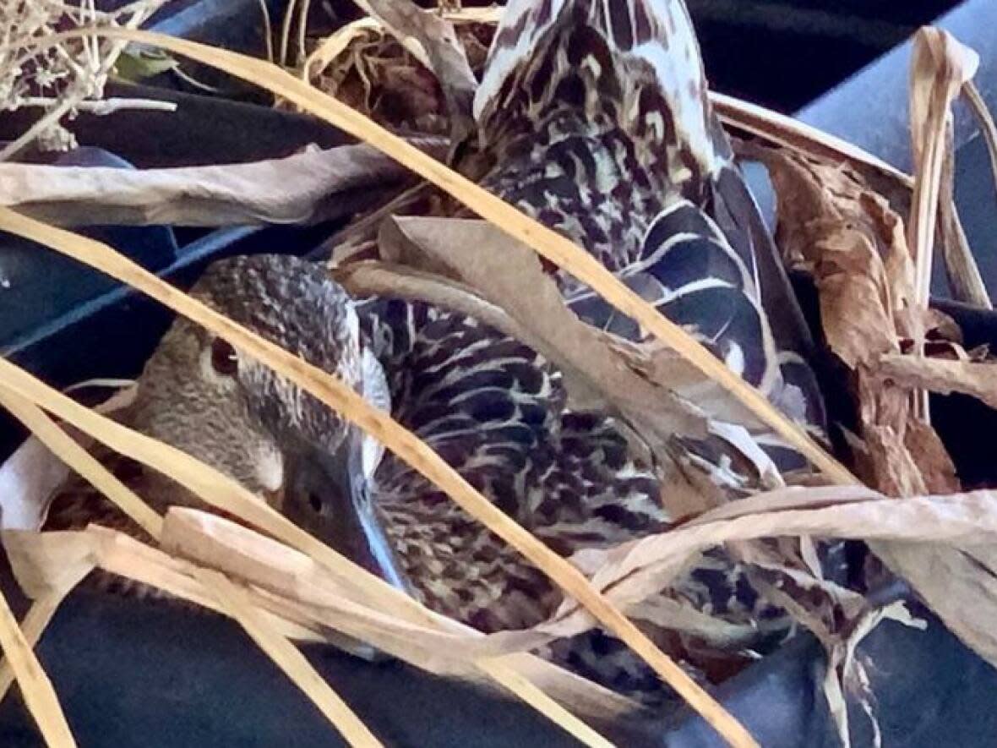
How far into the scene is the dried plant stem at (513,227), counting from the camera?
1: 109.6 centimetres 2: 71.1 centimetres
2
